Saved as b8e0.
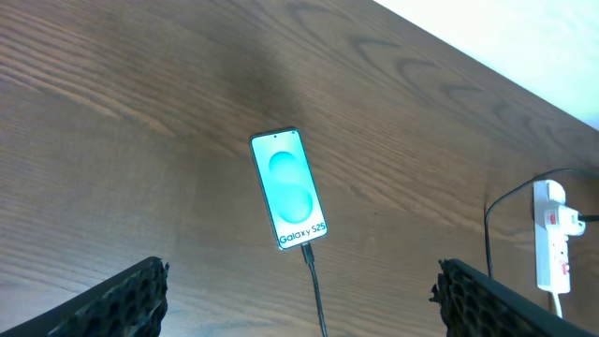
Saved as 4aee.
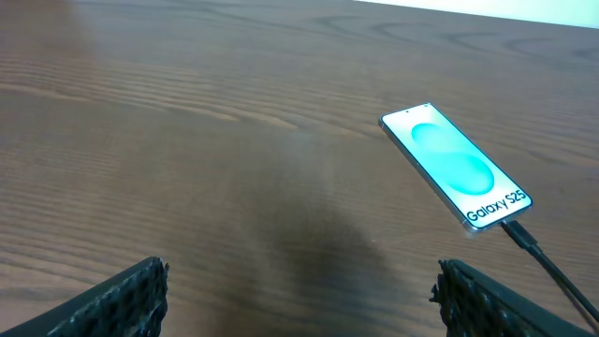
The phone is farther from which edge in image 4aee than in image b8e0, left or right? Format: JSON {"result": "left"}
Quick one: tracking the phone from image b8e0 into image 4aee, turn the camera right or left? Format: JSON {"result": "right"}
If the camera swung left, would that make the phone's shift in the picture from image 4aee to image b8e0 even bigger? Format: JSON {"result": "no"}
